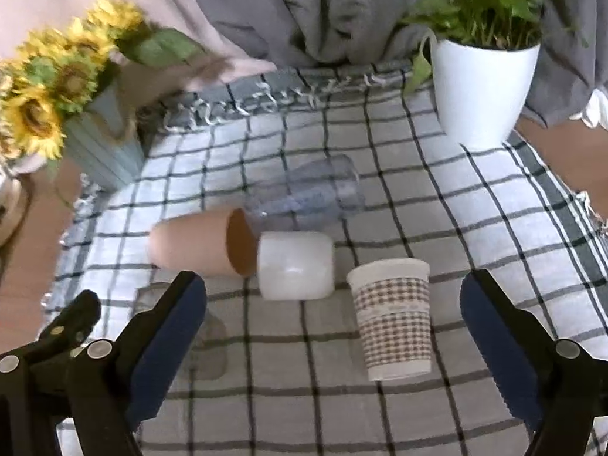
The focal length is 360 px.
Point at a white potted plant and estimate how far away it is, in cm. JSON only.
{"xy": [475, 33], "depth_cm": 38.4}
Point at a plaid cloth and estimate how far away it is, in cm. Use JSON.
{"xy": [292, 444], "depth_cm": 24.3}
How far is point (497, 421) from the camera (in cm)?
22.9
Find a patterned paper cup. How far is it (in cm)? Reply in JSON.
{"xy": [390, 290], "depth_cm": 27.3}
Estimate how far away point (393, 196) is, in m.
0.426
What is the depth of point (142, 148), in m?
0.557
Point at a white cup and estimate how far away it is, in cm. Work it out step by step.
Pixel: (296, 261)
Edge pixels: (257, 266), (333, 266)
Size in pixels = 333 - 257 = 76 px
Real size ≈ 6.7 cm
Depth = focal length · real size / size in pixels = 360 · 6.7 / 76 = 31.7 cm
